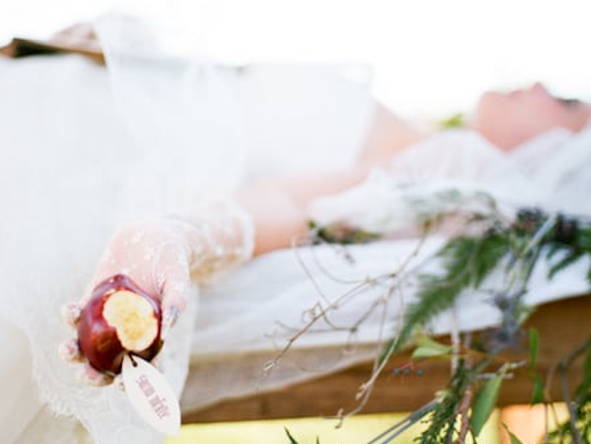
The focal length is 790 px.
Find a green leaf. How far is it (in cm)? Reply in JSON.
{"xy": [485, 403], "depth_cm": 72.3}
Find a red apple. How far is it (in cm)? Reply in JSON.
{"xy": [118, 324], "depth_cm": 58.0}
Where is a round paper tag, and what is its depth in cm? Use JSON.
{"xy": [151, 395], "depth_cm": 57.5}
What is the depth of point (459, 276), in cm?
92.1
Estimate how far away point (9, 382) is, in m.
0.748
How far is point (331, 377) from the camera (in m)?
0.932
